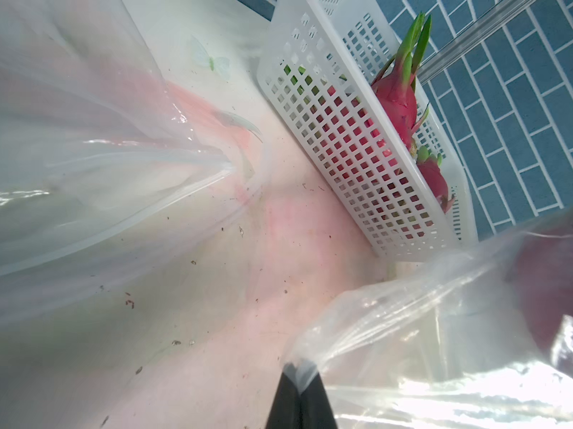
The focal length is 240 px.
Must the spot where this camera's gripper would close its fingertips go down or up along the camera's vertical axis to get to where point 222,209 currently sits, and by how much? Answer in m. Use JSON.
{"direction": "up", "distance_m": 0.059}

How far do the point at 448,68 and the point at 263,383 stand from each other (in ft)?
2.55

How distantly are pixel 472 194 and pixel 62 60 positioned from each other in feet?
2.46

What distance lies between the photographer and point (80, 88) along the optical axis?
0.532ft

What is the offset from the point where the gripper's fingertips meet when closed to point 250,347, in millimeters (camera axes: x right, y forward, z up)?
(-31, 79, -34)

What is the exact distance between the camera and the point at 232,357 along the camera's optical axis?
161mm

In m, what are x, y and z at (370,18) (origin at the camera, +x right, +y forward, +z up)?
(0.126, 0.370, 0.274)

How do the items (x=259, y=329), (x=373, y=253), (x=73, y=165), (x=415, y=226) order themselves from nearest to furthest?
(x=73, y=165) → (x=259, y=329) → (x=415, y=226) → (x=373, y=253)

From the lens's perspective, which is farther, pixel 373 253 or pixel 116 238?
pixel 373 253

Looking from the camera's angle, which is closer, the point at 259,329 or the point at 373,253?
the point at 259,329

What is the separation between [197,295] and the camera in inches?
6.35

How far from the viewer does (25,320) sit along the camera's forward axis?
0.11 meters

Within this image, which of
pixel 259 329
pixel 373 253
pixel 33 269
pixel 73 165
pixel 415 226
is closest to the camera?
pixel 33 269

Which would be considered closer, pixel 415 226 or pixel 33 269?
pixel 33 269

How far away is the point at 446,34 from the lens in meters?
0.55

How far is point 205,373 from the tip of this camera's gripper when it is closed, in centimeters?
8.6

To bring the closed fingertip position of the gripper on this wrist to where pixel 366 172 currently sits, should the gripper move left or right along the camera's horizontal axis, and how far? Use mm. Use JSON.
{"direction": "right", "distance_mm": 81}

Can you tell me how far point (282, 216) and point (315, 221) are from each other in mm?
48

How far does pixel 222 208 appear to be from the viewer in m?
0.20

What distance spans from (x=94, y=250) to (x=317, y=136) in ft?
0.72

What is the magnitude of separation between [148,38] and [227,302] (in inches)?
8.23

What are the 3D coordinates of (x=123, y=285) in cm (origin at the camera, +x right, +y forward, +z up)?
(-9.2, 13.8, -3.8)

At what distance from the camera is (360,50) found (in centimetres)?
39.4

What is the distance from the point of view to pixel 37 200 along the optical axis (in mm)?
129

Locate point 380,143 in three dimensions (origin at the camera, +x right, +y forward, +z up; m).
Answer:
(0.091, 0.231, 0.063)

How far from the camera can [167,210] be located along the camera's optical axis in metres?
0.17

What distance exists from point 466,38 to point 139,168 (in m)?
0.75
